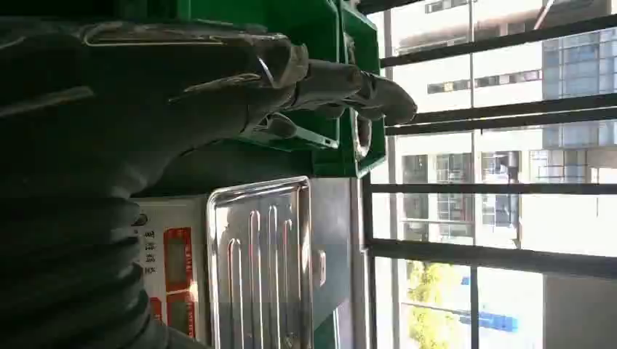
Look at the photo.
The box at pixel (313, 36) and point (296, 33) are 39 mm apart.
The estimated depth of the box at pixel (313, 36) from the camera is 637 mm.
The camera depth at point (156, 301) is 321 mm.
The vector from point (156, 301) to point (340, 34) has a length of 563 mm.
The distance from the camera to point (296, 33) comes out to 649 mm.
Point (340, 34) has a depth from the camera of 630 mm.
